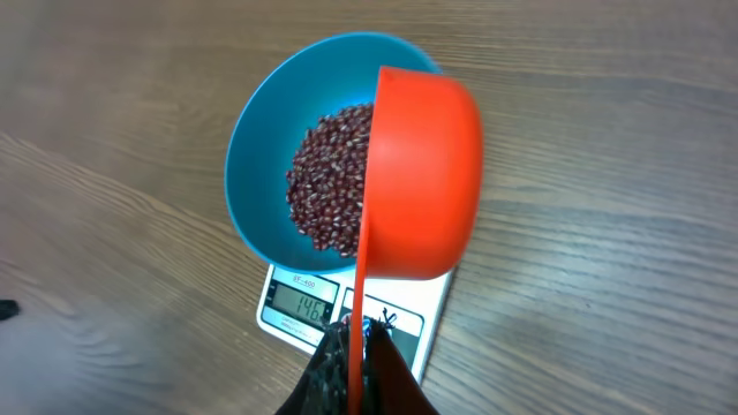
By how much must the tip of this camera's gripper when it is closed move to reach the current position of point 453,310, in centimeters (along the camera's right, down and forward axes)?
(6.7, 4.5, 18.8)

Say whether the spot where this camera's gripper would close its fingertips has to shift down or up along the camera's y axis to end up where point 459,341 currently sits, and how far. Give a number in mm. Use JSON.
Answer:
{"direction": "down", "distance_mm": 65}

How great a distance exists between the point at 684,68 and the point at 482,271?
204mm

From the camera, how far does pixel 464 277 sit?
0.29 m

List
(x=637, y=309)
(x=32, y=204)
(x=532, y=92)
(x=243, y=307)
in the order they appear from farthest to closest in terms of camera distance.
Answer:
(x=32, y=204), (x=243, y=307), (x=532, y=92), (x=637, y=309)

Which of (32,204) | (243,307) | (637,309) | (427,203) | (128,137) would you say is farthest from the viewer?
(32,204)

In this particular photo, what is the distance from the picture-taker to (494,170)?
29.9cm

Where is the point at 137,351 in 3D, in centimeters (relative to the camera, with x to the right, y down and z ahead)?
(-24.3, 15.5, 39.4)

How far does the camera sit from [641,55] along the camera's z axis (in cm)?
27.9

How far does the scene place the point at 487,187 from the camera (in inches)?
11.71

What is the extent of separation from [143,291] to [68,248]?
0.17 m

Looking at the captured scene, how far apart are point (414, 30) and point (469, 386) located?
0.32 meters

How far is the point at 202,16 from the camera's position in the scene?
51.6cm

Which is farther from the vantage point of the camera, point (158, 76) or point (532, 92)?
point (158, 76)

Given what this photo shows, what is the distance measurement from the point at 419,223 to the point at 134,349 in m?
0.42

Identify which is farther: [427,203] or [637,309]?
[637,309]

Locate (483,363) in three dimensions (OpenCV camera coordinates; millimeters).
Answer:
(84, 112, 265)

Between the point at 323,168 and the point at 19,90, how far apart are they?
2.396ft

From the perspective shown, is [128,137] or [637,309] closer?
[637,309]

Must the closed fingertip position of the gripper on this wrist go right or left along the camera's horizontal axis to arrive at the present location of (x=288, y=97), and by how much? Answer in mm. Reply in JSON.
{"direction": "left", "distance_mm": 61}

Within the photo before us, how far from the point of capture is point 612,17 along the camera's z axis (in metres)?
0.29

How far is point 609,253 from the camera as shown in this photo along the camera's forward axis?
0.831ft

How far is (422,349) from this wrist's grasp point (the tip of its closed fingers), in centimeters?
18.8

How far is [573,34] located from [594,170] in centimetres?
12.0

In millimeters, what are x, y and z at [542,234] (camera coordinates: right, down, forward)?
(129, 21, 273)

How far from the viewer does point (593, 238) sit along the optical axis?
259 millimetres

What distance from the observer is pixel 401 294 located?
10.96 inches
